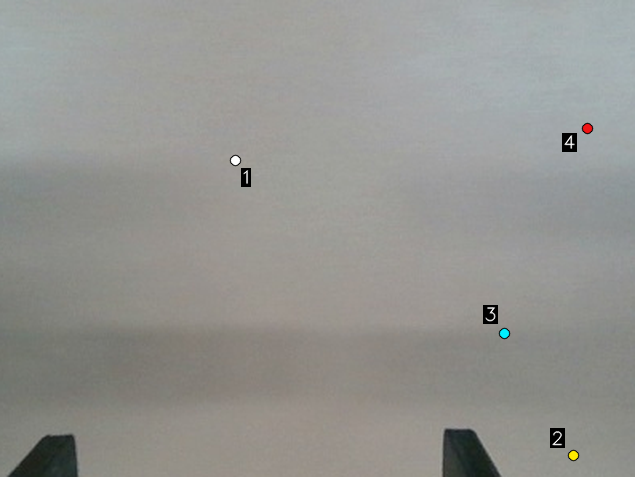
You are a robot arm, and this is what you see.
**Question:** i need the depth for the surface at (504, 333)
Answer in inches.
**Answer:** 12 inches

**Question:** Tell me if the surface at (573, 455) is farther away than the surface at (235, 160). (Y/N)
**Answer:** Y

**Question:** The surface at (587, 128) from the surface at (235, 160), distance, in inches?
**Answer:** 6 inches

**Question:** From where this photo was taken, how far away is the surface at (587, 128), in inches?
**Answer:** 11 inches

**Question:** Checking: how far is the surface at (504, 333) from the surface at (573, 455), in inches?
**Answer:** 3 inches

